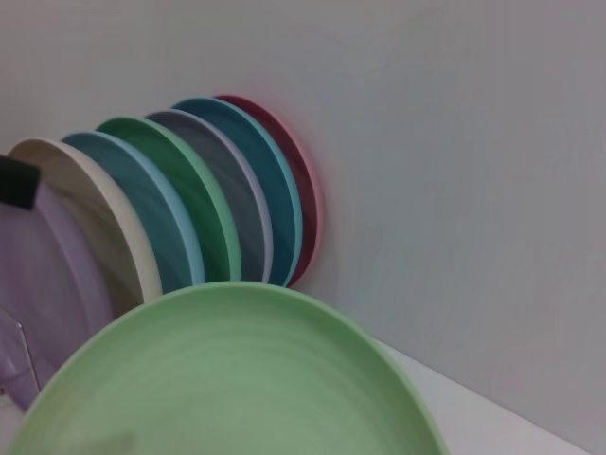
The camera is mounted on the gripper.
Input: Distance of pixel 579,64 from the lens, in m? Leave out the unit.
Output: 0.340
Input: Is pixel 529,56 nearer to the camera than pixel 505,247, or the other way round?
Output: pixel 529,56
Input: Depth to pixel 273,45, please. Give it in m. Leave out the unit.
Output: 0.461
